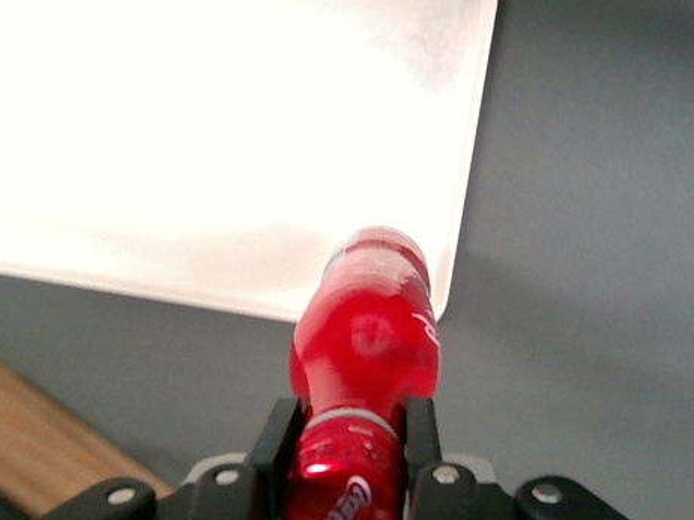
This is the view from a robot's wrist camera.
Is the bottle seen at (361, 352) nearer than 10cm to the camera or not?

No

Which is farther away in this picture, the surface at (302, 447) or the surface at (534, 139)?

The surface at (534, 139)

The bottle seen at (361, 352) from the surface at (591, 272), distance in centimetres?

30cm

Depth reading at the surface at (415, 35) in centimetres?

38cm

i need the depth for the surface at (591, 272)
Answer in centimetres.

41cm

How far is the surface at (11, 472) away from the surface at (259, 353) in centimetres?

18cm

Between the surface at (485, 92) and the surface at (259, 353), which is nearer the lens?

The surface at (485, 92)

